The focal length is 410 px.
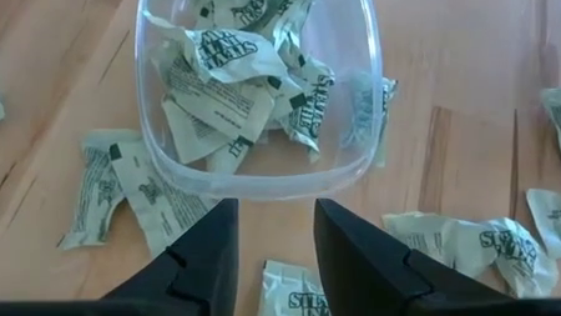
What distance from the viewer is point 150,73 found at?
16.3cm

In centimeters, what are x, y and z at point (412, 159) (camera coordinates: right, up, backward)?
(6.5, -0.1, -20.8)

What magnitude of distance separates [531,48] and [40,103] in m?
0.271

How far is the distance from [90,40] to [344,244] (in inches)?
7.21

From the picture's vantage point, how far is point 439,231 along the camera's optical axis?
182 mm

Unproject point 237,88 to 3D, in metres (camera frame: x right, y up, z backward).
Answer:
(-0.018, 0.029, -0.166)

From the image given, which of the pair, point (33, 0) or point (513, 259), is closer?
point (513, 259)

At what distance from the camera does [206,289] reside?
61 mm

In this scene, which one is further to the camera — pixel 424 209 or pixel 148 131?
pixel 424 209

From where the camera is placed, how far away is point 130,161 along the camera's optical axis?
0.177m

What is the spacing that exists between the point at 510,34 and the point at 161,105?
206mm

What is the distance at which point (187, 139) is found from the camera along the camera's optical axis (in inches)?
6.73

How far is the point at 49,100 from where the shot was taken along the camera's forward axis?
0.190m

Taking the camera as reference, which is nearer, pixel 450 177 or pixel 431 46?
pixel 450 177

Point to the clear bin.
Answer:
(254, 66)

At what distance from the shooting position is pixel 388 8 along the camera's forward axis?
0.241 metres

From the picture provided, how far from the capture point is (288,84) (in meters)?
0.178

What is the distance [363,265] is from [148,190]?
12.4cm
